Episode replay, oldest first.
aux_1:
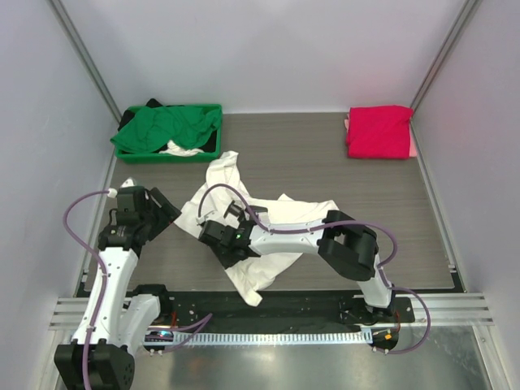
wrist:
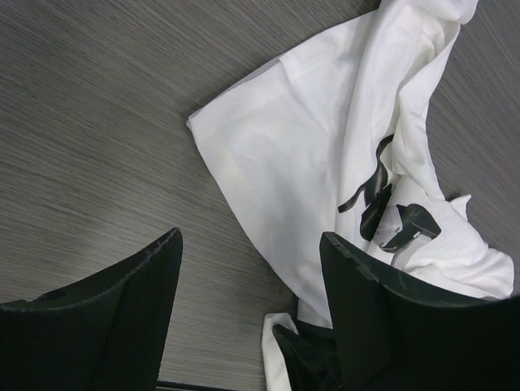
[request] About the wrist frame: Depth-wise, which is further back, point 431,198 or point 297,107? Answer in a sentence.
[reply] That would be point 431,198.
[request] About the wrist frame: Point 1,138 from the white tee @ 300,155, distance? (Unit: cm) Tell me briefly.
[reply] Looks like 22.2 cm.
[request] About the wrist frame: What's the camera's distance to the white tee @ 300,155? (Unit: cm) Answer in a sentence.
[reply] The depth is 29.6 cm.
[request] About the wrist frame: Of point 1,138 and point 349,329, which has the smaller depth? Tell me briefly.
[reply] Closer: point 349,329
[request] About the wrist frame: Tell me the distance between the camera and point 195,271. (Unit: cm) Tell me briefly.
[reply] Estimated at 27.6 cm.
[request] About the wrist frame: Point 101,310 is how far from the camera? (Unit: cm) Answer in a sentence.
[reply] The depth is 6.9 cm.
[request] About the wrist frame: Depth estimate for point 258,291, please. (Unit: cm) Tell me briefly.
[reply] Around 31.0 cm.
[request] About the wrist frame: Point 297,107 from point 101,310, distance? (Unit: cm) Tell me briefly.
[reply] Roughly 24.7 cm.
